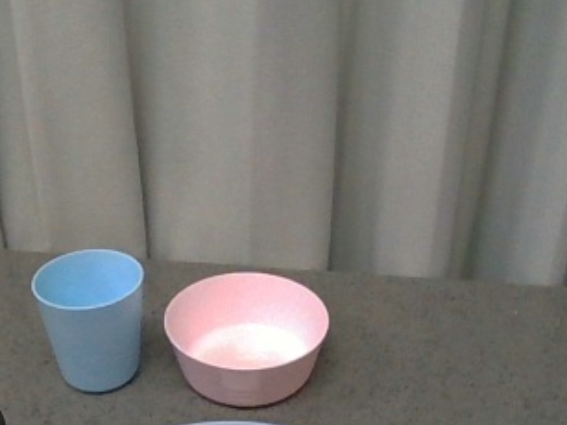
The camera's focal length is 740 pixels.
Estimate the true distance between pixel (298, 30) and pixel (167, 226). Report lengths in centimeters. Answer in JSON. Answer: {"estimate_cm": 22.2}
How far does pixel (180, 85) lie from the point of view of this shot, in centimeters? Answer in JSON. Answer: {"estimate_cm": 61.7}
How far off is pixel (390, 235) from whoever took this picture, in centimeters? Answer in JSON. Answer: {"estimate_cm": 67.7}
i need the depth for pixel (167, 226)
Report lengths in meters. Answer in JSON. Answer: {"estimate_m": 0.689}
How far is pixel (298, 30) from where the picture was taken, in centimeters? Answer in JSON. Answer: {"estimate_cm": 58.6}
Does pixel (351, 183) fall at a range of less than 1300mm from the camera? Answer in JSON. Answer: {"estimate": true}
